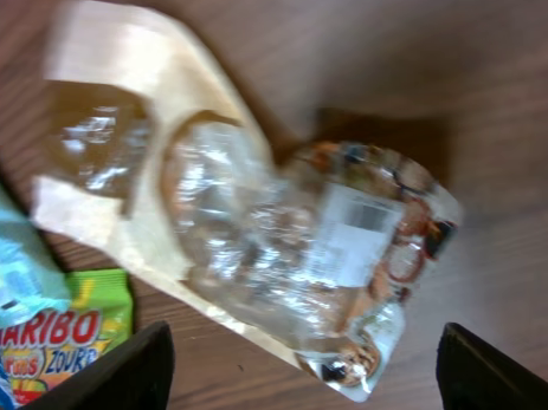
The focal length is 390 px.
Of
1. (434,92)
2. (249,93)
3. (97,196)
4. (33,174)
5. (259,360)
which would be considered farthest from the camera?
(259,360)

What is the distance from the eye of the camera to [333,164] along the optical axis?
0.176 m

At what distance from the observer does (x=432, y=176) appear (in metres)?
0.188

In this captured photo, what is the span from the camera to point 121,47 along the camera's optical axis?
19.2 centimetres

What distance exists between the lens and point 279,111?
196 millimetres

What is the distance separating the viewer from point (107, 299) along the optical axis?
0.897ft

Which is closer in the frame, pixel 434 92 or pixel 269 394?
pixel 434 92

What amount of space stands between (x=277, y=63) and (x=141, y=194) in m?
0.101

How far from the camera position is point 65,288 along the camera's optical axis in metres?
0.277

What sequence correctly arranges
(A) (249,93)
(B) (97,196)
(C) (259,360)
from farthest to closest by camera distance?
(C) (259,360) > (B) (97,196) > (A) (249,93)

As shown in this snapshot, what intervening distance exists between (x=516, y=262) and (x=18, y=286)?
312 millimetres

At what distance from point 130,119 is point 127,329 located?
0.154 meters

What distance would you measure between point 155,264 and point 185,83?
0.108 meters

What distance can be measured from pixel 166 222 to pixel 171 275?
41 millimetres

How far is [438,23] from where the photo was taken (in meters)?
0.160

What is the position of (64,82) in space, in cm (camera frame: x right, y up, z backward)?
(-11.4, 6.7, -21.7)

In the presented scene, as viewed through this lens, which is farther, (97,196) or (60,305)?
(60,305)

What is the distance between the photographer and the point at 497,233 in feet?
0.633

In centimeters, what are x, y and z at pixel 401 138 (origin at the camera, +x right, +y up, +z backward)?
(6.3, 3.3, -18.6)

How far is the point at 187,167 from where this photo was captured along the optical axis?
19.1cm

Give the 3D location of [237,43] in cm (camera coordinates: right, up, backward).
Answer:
(-1.7, 7.9, -18.7)

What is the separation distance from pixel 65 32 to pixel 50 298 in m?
0.171

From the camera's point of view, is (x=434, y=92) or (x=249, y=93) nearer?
(x=434, y=92)
